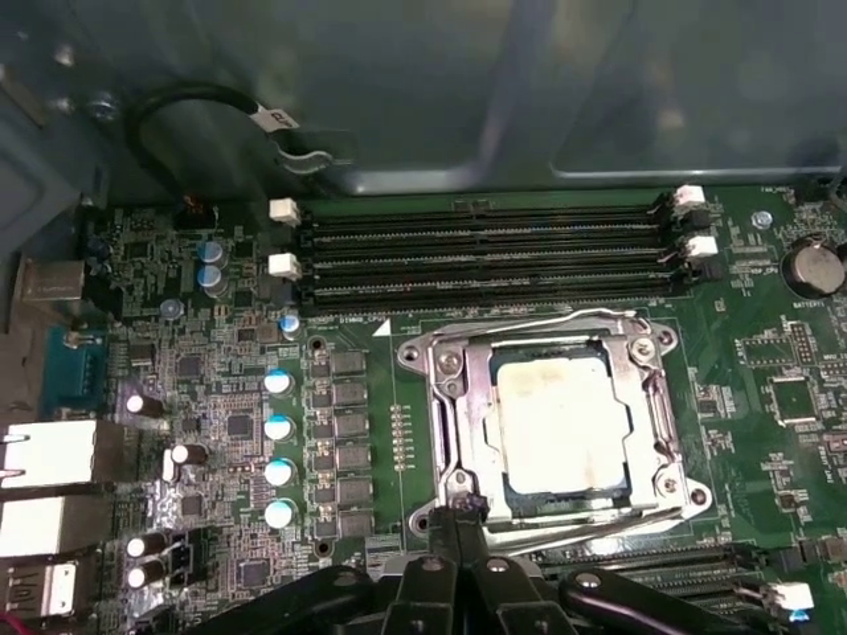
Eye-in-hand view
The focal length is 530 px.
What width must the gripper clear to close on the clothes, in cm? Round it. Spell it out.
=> not found
